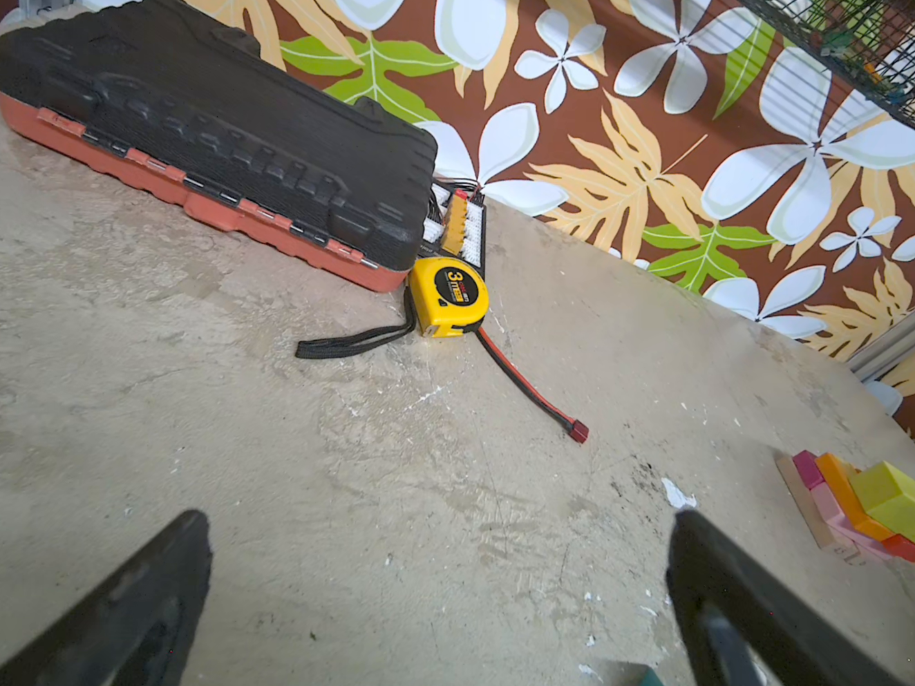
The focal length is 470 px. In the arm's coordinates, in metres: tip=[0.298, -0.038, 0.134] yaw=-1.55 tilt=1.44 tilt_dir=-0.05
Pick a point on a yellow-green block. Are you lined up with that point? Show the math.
Yellow-green block: pixel (895, 498)
Where the gripper would land if lowered straight down: below the picture
Offset right in the picture: about 0.397 m
Offset up in the picture: about 0.136 m
Picture right, in the arm's axes = (cos(yaw), sin(yaw)) = (cos(-1.55), sin(-1.55)) = (0.021, -1.000)
Picture up, in the arm's axes = (-sin(yaw), cos(yaw)) = (1.000, 0.021)
Move = offset right * picture right + offset up * picture up = 0.397 * (0.021, -1.000) + 0.136 * (1.000, 0.021) = (0.144, -0.394) m
New position = tip + move = (0.298, -0.038) + (0.144, -0.394) = (0.442, -0.432) m
Distance to move = sqrt(0.144^2 + (-0.394)^2) = 0.419 m
Lined up (within 0.02 m)? 0.419 >= 0.02, so no
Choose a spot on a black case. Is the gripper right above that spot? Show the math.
Black case: pixel (168, 86)
Where the gripper would land if lowered straight down: below the picture
Offset right in the picture: about -0.159 m
Offset up in the picture: about 0.259 m
Picture right, in the arm's axes = (cos(yaw), sin(yaw)) = (cos(-1.55), sin(-1.55)) = (0.021, -1.000)
Picture up, in the arm's axes = (-sin(yaw), cos(yaw)) = (1.000, 0.021)
Move = offset right * picture right + offset up * picture up = -0.159 * (0.021, -1.000) + 0.259 * (1.000, 0.021) = (0.256, 0.164) m
New position = tip + move = (0.298, -0.038) + (0.256, 0.164) = (0.554, 0.126) m
Distance to move = sqrt(0.256^2 + 0.164^2) = 0.304 m
Lined up (within 0.02 m)? 0.304 >= 0.02, so no
